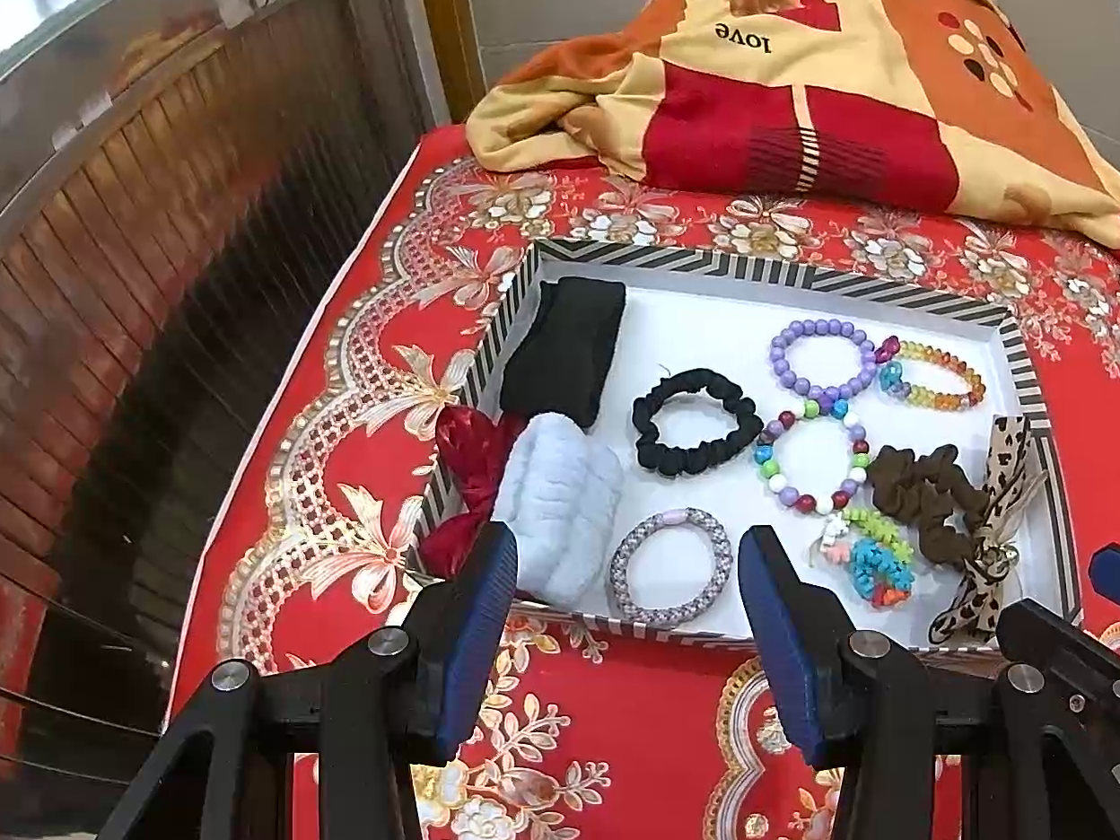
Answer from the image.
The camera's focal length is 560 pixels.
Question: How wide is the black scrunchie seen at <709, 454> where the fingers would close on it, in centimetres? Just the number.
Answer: 6.7

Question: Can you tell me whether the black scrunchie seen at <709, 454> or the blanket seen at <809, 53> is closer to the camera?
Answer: black scrunchie

